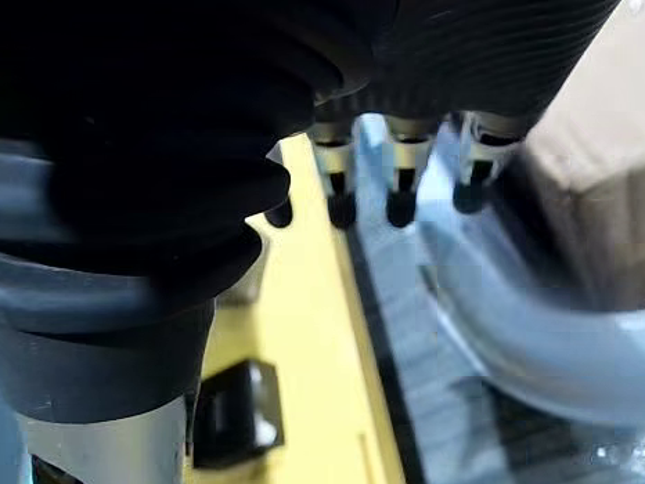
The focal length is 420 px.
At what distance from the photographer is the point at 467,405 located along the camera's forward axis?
1.776 ft

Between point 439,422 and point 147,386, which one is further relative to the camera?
point 439,422

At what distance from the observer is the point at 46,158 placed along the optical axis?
47 mm

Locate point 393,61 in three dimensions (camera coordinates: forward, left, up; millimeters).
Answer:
(79, -13, 33)

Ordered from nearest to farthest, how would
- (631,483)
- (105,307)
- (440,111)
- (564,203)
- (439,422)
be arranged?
1. (105,307)
2. (440,111)
3. (564,203)
4. (631,483)
5. (439,422)

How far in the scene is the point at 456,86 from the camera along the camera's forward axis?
0.087m

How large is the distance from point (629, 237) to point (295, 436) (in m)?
0.414

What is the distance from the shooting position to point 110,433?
6.2cm

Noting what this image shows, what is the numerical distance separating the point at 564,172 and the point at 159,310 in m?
0.118

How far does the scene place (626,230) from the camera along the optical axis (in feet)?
0.423

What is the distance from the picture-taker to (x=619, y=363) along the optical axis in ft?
0.357

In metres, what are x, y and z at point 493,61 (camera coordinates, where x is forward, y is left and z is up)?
(0.080, -0.032, 0.033)

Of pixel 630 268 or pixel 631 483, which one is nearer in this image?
pixel 630 268

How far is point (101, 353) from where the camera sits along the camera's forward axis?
5.6 cm

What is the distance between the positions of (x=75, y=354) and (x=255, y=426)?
461mm

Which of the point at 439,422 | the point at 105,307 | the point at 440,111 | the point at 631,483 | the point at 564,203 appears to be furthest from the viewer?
the point at 439,422

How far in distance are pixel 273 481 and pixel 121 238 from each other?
471 millimetres

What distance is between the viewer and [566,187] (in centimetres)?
12.2

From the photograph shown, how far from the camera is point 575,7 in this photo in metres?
0.068

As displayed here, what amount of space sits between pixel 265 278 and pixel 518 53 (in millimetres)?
512

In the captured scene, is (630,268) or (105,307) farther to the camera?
(630,268)

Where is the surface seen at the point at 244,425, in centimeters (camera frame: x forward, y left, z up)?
(47.2, 9.0, -21.3)

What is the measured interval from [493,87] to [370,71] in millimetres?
35
